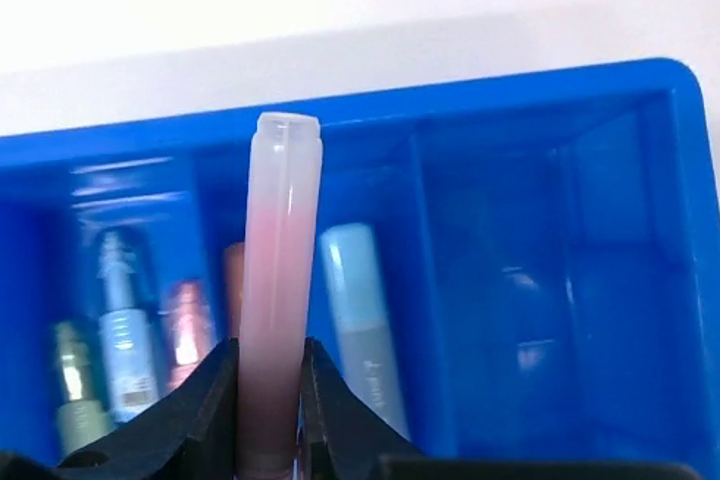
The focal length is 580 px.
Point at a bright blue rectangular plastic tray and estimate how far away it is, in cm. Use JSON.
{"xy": [540, 209], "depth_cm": 26.6}
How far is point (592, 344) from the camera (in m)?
0.253
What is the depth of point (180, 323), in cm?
25.2
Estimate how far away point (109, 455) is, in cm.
7.5
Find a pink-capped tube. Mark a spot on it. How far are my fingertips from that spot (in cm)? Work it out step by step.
Where the fingertips would meet: pixel (270, 353), depth: about 14.9 cm
Pink-capped tube: pixel (285, 144), depth: about 11.0 cm
Ahead = object depth - fingertip depth = 11.0 - 14.9 = -3.9 cm
Right of the fingertips: about 0.4 cm
Down from the fingertips: about -4.5 cm
Distance = sqrt(ahead^2 + right^2 + down^2) = sqrt((-3.9)^2 + 0.4^2 + (-4.5)^2) = 6.0 cm
